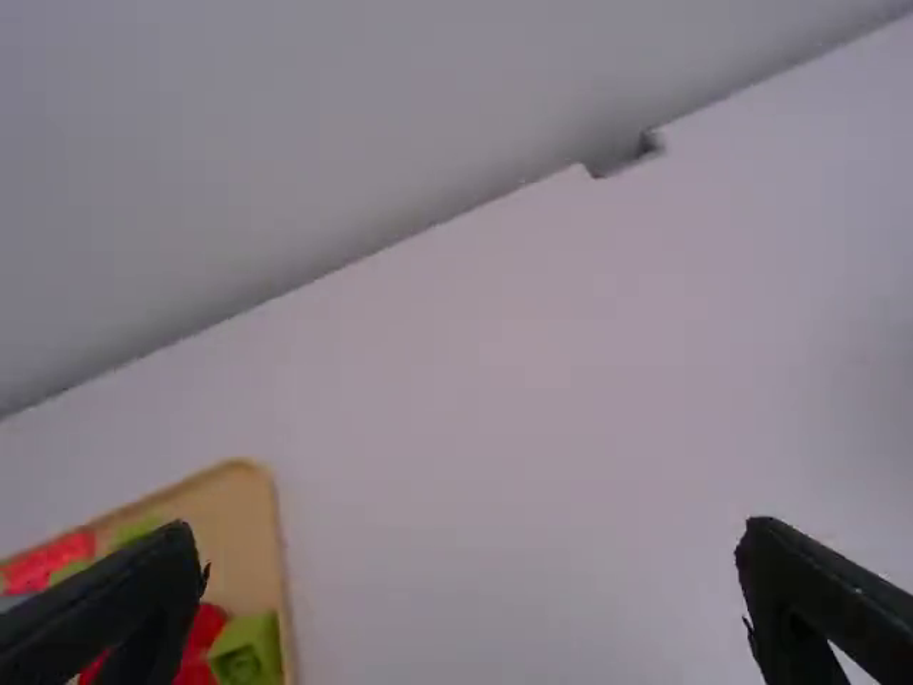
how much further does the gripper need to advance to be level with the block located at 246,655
Roughly 13.9 centimeters.
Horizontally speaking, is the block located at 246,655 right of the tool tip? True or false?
False.
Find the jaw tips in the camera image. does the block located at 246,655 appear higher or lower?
Lower.
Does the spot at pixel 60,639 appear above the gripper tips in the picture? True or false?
False.
